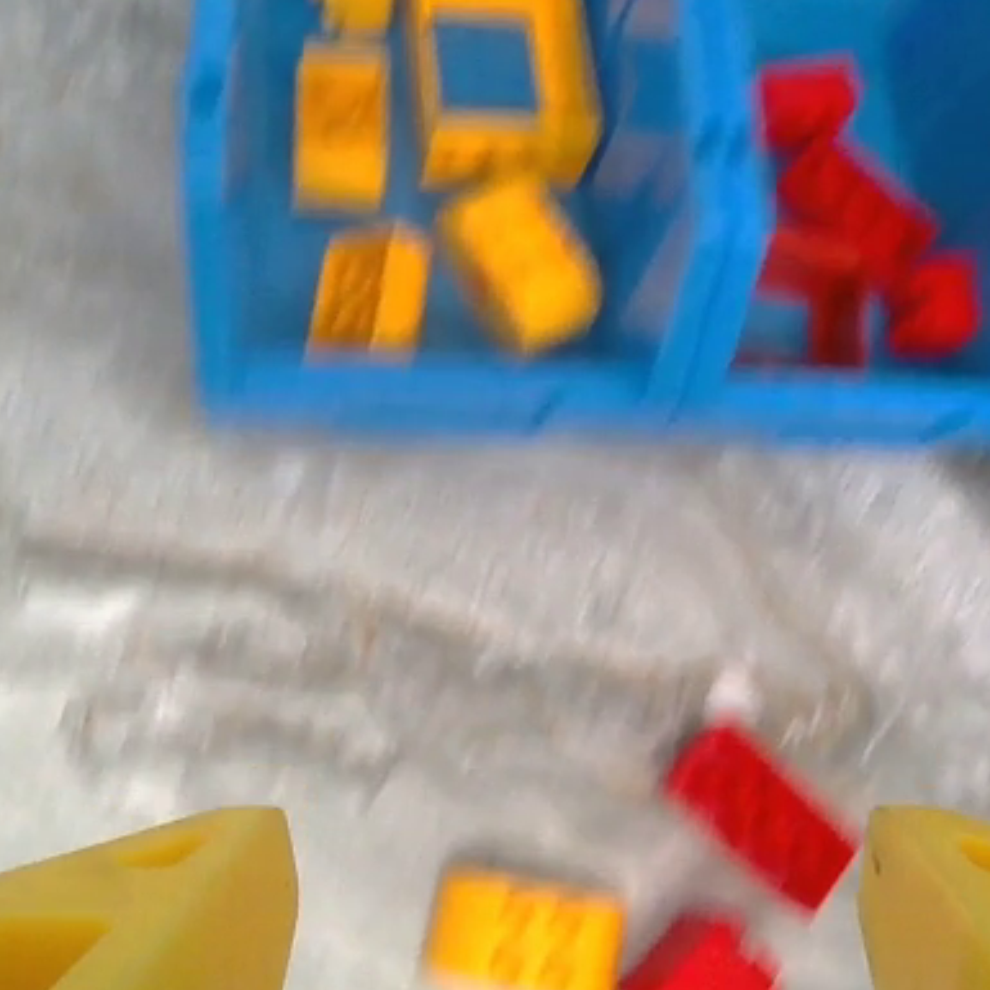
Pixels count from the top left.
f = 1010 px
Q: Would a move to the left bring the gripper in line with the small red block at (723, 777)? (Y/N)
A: N
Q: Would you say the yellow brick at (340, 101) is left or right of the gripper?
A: Left
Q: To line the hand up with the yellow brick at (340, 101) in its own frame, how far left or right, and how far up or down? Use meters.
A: Left: 0.086 m; up: 0.039 m
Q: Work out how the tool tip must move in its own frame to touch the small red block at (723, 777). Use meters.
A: Right: 0.050 m; down: 0.164 m; forward: 0.195 m
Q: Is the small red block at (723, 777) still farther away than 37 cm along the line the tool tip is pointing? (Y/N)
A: N
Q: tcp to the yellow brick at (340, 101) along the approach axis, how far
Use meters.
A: 0.322 m
